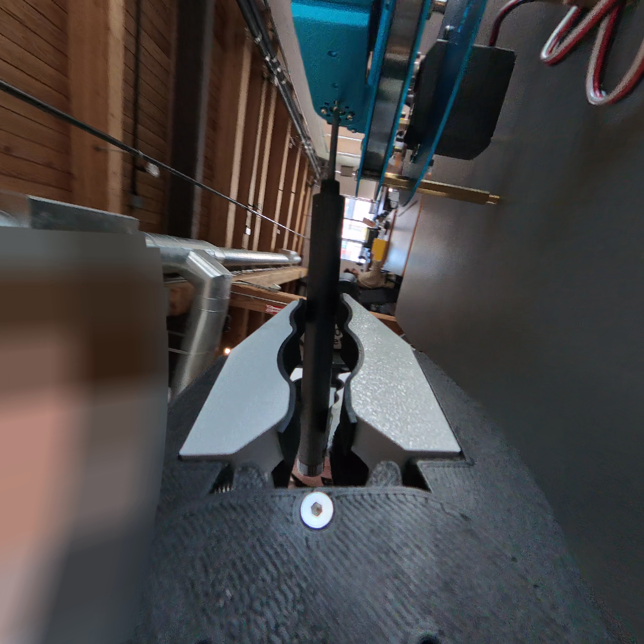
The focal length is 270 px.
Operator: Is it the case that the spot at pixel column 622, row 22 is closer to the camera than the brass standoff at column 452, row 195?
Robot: Yes
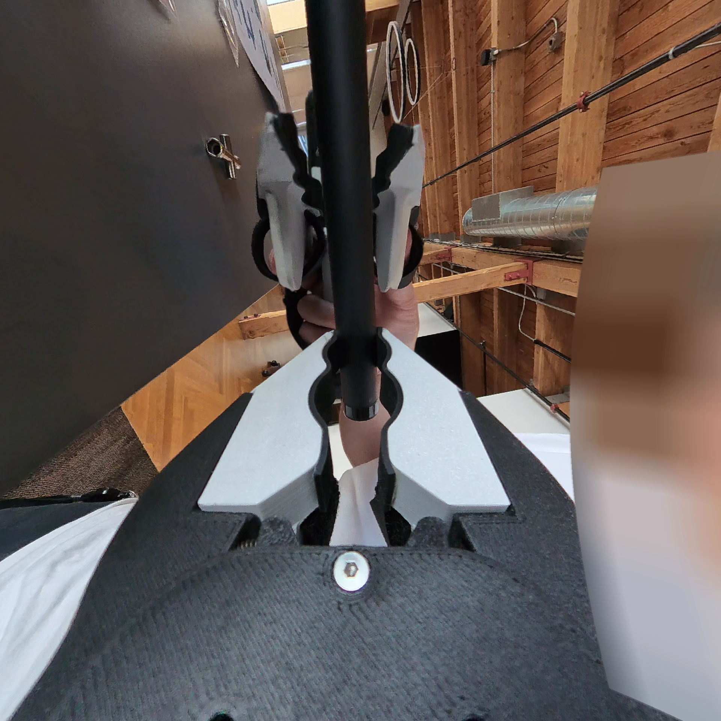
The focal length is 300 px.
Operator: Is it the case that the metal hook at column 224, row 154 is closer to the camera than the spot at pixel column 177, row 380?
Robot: Yes
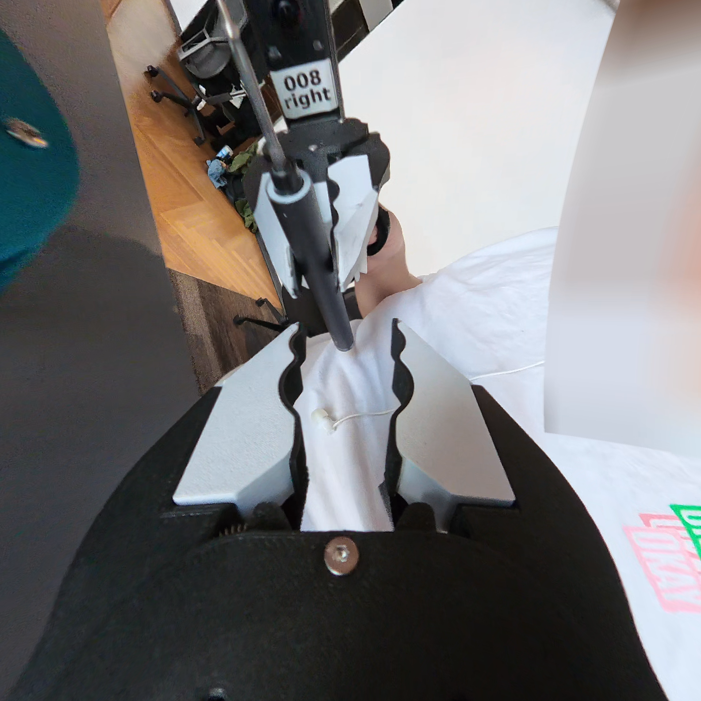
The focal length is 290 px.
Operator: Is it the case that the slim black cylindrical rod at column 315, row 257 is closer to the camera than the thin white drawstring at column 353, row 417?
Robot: Yes
